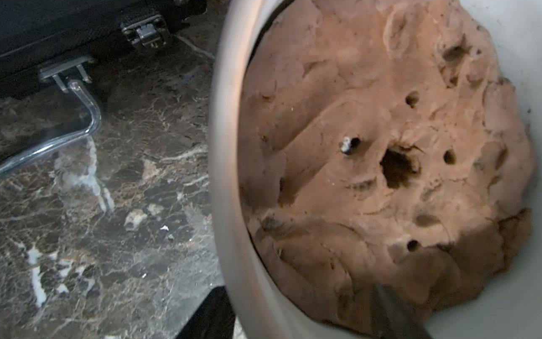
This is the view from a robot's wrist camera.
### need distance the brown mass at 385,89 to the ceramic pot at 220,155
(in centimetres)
8.7 cm.

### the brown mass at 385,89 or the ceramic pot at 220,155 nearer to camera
The ceramic pot.

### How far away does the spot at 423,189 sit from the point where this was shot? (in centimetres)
12.7 cm.

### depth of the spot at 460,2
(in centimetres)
12.2 cm.

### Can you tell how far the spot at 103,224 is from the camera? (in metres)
0.229 m.

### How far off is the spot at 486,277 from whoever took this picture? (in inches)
5.3 in.

